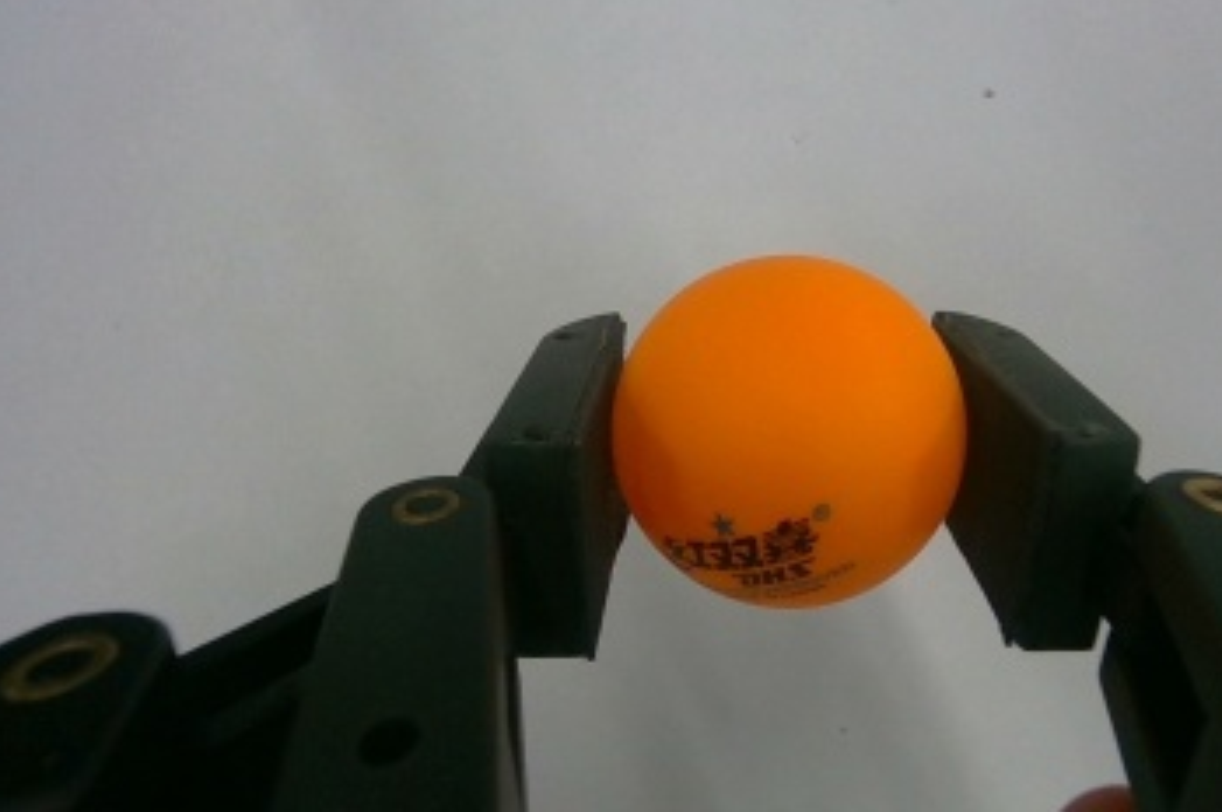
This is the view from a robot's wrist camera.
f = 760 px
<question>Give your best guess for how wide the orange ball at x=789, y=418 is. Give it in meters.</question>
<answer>0.042</answer>
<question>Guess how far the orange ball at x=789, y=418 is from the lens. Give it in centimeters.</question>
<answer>8.3</answer>
